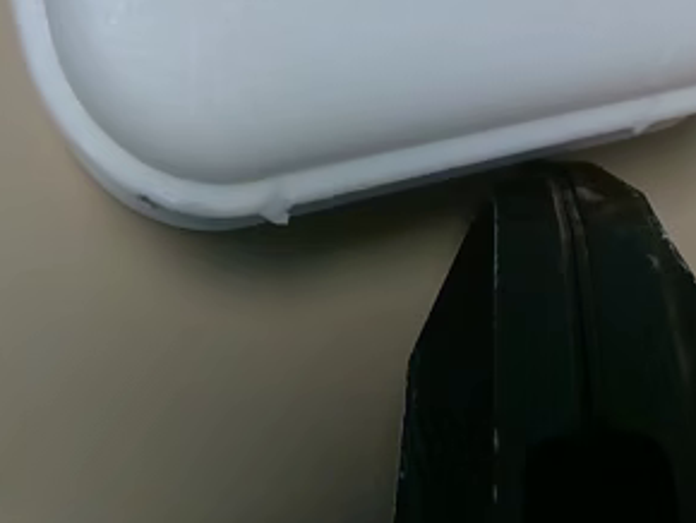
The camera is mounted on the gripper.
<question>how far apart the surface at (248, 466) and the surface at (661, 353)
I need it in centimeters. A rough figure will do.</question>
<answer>6</answer>
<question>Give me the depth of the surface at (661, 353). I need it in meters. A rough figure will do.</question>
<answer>0.08</answer>
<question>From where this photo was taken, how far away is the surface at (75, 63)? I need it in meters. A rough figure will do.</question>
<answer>0.09</answer>
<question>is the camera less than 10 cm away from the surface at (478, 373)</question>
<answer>yes</answer>
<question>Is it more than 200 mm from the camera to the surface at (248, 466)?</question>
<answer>no</answer>
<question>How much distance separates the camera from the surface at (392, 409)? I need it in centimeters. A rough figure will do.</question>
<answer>13</answer>
